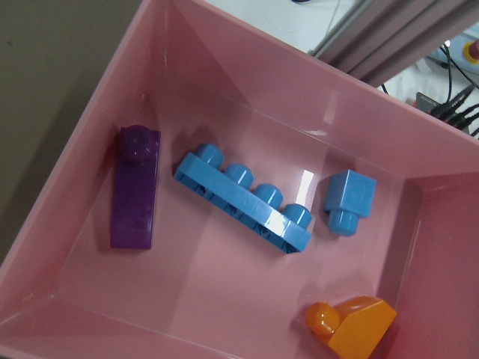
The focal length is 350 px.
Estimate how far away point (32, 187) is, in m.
0.28
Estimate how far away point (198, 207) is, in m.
0.30
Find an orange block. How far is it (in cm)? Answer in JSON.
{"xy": [352, 328], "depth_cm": 29.6}
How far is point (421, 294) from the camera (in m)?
0.32
